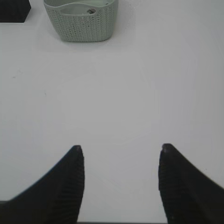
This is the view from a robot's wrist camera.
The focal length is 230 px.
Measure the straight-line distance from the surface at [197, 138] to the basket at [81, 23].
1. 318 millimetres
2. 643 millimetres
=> 1. 318 millimetres
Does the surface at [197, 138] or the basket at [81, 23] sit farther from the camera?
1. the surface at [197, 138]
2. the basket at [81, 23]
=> 2. the basket at [81, 23]
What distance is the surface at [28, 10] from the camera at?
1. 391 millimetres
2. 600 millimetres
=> 2. 600 millimetres
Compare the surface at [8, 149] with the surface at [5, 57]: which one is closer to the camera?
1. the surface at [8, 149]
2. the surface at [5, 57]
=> 1. the surface at [8, 149]
